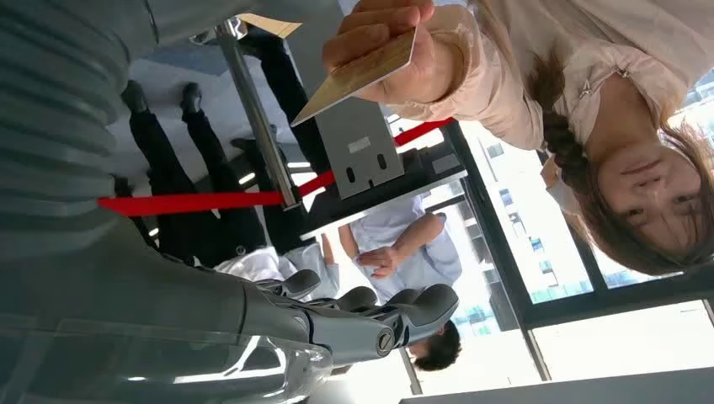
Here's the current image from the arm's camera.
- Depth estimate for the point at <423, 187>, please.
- About 51.0 in from the camera.
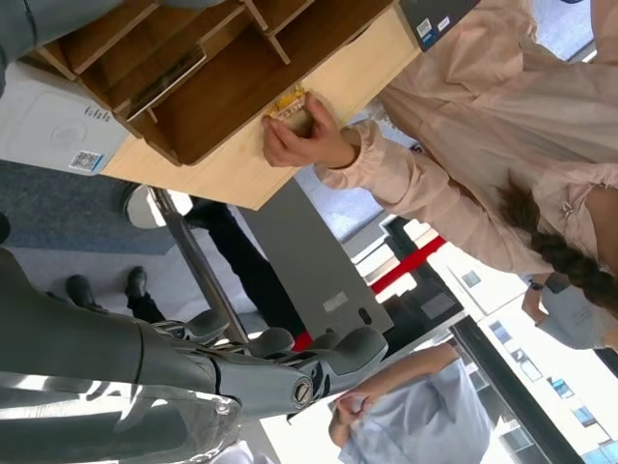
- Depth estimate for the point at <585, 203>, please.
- About 36.5 in from the camera.
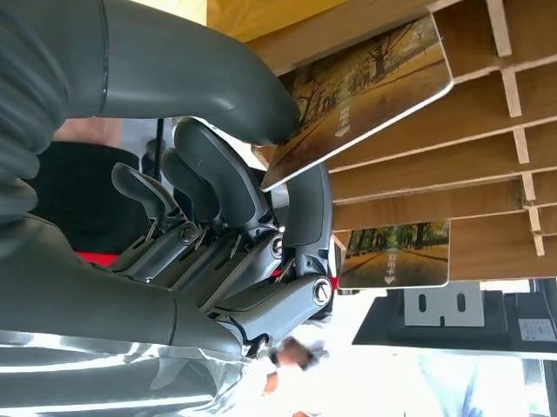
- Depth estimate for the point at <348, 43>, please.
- About 5.3 in from the camera.
